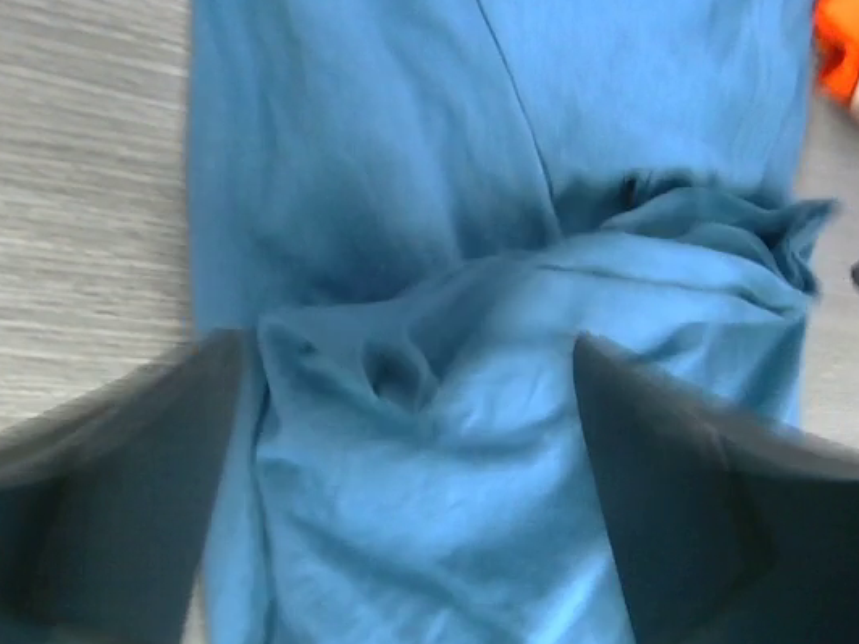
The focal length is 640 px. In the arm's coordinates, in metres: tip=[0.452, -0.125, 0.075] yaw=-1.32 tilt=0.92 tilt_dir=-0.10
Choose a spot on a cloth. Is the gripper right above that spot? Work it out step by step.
Cloth: at (499, 120)
Going straight down, the gripper lands at: (351, 327)
Offset right in the image ≈ 0.050 m
Offset up in the image ≈ 0.063 m
Image right, in the arm's axes = (cos(yaw), sin(yaw)) = (cos(-1.32), sin(-1.32)) = (0.248, -0.969)
Image up, in the arm's axes = (-sin(yaw), cos(yaw)) = (0.969, 0.248)
Move = offset right × image right + offset up × image up = 0.050 × (0.248, -0.969) + 0.063 × (0.969, 0.248) = (0.073, -0.033) m
Goal = tip + move = (0.452, -0.125) + (0.073, -0.033) = (0.525, -0.158) m
Length of the move = √(0.073² + (-0.033)²) = 0.080 m
Lined up (within 0.02 m)? 0.080 ≥ 0.02, so no
